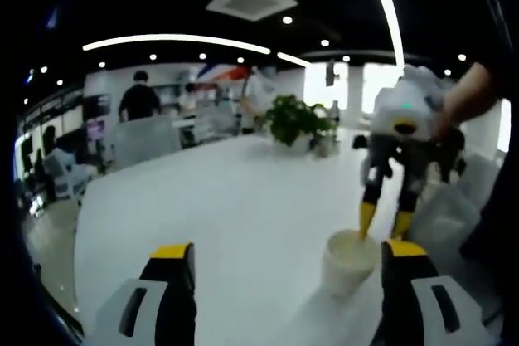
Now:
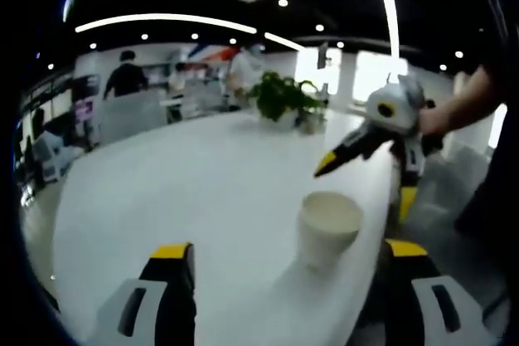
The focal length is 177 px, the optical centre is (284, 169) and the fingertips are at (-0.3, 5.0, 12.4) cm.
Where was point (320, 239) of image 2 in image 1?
[343, 273]
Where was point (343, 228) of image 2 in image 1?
[363, 262]
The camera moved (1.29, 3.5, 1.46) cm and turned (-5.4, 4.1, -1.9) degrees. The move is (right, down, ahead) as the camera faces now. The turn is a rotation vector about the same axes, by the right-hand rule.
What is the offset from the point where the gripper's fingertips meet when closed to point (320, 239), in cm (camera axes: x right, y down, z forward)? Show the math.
Match in image 1: (343, 273)
Lens distortion: too large to triangulate
Depth ≈ 16.2 cm
Right of the camera ≈ 3.6 cm
Down from the camera ≈ 6.9 cm
From the fingertips = (right, down, depth) − fingertips = (3.6, 6.9, 16.2) − (-0.3, 5.0, 12.4) = (3.9, 1.9, 3.8) cm
If I closed now, would that point be between the fingertips? no
